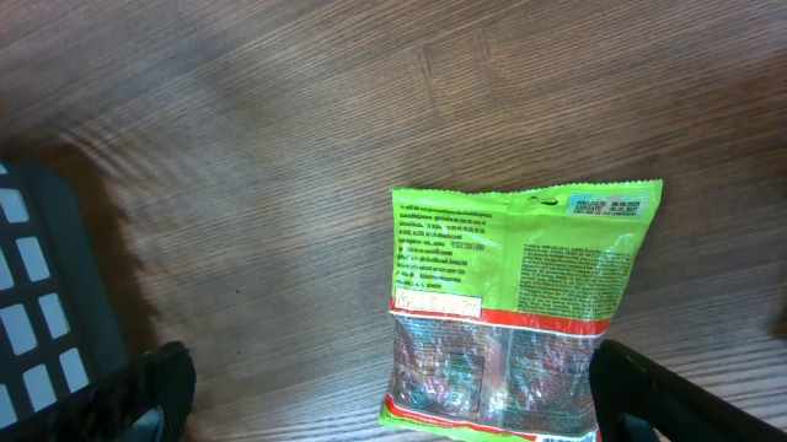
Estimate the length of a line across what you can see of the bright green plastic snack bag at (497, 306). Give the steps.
True size ≈ 12.3 cm
Opposite edges: (391, 301), (612, 313)
Size in pixels = √((612 − 391)² + (313 − 301)²) = 221 px
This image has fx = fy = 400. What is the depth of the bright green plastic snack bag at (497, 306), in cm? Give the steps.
Depth = focal length × true size ÷ size in pixels = 400 × 12.3 ÷ 221 = 22.3 cm
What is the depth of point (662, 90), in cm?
22.6
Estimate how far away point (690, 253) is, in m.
0.23
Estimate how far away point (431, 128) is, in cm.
24.6
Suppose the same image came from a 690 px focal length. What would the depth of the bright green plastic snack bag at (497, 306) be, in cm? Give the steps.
Depth = focal length × true size ÷ size in pixels = 690 × 12.3 ÷ 221 = 38.4 cm
